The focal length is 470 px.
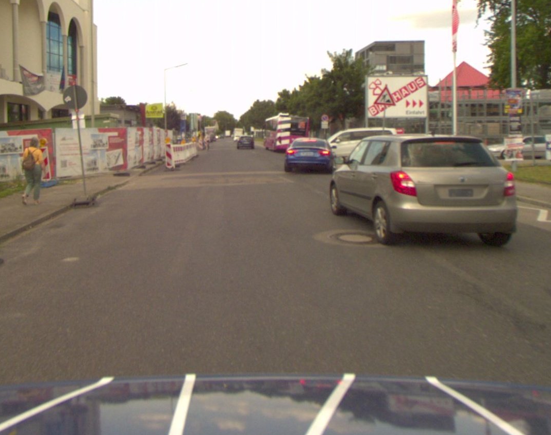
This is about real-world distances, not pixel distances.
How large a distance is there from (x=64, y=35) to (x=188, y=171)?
17674 mm

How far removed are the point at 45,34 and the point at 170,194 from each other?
2012 cm

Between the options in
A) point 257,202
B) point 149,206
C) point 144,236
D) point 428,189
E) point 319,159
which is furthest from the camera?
point 319,159

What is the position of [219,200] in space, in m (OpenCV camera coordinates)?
(-1.59, -0.47, 12.58)

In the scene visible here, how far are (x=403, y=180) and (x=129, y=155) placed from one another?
14741 millimetres

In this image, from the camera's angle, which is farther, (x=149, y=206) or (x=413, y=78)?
(x=413, y=78)

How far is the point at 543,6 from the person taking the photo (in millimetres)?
37960

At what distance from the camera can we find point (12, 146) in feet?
47.9

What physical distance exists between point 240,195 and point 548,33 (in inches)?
1494

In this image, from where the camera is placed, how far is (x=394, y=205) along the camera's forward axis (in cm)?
623

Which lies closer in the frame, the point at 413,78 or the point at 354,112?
the point at 413,78

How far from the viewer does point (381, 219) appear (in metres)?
6.56

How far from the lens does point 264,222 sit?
31.0ft

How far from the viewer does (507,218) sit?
5558mm

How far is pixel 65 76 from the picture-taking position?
99.5 ft

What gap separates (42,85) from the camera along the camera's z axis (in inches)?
1008

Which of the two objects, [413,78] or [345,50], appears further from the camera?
[345,50]

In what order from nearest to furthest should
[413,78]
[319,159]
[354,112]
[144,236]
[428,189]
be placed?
[428,189]
[144,236]
[319,159]
[413,78]
[354,112]

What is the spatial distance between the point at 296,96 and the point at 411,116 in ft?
115

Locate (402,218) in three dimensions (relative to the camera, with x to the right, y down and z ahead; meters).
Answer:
(1.39, -0.03, 5.92)

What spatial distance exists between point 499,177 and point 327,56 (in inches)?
1752

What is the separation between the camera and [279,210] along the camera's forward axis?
10898 millimetres

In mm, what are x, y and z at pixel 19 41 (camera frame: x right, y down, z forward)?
(-16243, -10939, 26046)
